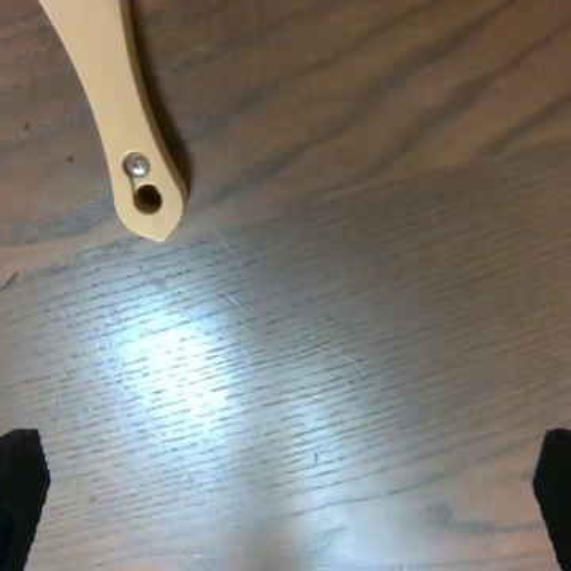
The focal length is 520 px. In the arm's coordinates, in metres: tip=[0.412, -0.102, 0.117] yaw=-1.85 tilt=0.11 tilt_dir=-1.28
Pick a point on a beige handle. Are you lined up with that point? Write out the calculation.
Beige handle: pixel (92, 22)
Spot straight below the gripper: (260, 256)
Offset right in the picture ≈ -0.052 m
Offset up in the picture ≈ 0.085 m
Picture right, in the arm's axes = (cos(yaw), sin(yaw)) = (cos(-1.85), sin(-1.85)) = (-0.276, -0.961)
Picture up, in the arm's axes = (-sin(yaw), cos(yaw)) = (0.961, -0.276)
Move = offset right * picture right + offset up * picture up = -0.052 * (-0.276, -0.961) + 0.085 * (0.961, -0.276) = (0.096, 0.027) m
Target = tip + move = (0.412, -0.102) + (0.096, 0.027) = (0.508, -0.075) m
Distance to move = sqrt(0.096^2 + 0.027^2) = 0.100 m
Lined up (within 0.02 m)? 0.100 >= 0.02, so no
